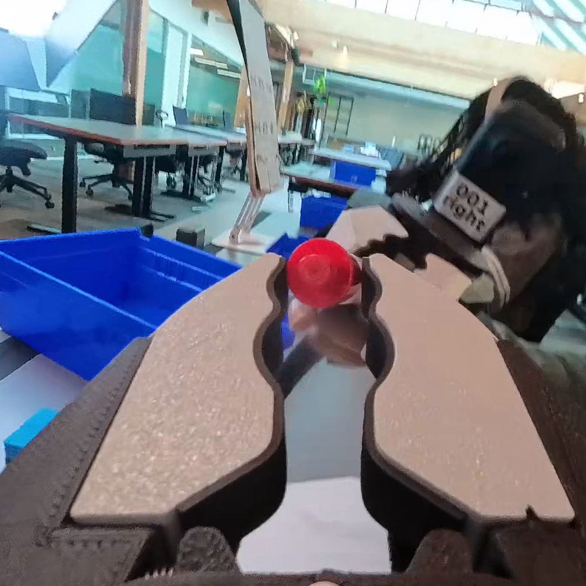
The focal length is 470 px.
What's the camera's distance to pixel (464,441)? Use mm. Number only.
72
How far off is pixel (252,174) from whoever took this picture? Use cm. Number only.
109.5
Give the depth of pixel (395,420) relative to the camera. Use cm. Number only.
7.6
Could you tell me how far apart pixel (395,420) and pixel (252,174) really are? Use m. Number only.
1.066
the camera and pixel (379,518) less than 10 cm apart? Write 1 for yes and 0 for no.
1
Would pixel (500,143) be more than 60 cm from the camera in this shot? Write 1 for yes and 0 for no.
0
